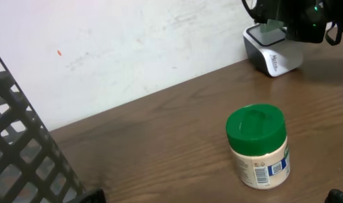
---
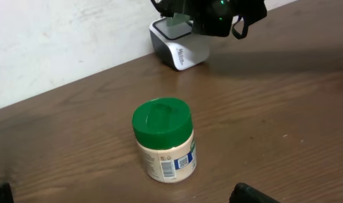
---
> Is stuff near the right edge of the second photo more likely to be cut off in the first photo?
yes
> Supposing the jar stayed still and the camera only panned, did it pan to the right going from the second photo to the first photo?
no
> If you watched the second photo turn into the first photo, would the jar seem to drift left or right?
right
